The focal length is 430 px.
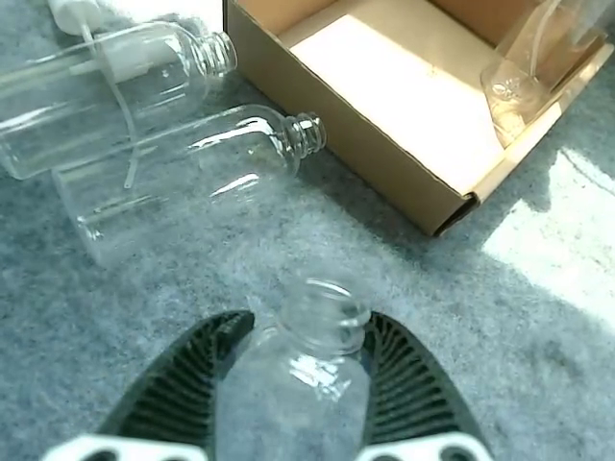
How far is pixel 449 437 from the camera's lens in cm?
7.7

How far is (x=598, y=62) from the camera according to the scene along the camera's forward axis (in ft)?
0.78

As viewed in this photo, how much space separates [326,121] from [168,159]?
78mm

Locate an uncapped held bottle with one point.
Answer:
(301, 384)

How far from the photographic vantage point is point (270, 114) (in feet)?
0.75

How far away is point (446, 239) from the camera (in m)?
0.21

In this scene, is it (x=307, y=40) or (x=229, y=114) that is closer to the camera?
(x=229, y=114)

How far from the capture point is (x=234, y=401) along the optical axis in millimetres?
152

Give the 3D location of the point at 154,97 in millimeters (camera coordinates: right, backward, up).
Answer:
(-84, -223, 68)

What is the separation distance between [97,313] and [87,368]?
0.069ft

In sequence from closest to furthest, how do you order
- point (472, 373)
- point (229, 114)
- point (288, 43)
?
point (472, 373), point (229, 114), point (288, 43)

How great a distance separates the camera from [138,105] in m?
0.22

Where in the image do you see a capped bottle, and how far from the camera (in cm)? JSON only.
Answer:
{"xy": [524, 57], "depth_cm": 26.3}

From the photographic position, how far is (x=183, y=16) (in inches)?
9.89

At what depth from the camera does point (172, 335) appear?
0.566 feet

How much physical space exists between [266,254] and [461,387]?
0.331ft

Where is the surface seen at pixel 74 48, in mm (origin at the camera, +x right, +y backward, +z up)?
(-128, -228, 96)

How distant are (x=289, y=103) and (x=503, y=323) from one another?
5.85 inches

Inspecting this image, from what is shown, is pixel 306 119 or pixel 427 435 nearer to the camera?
pixel 427 435
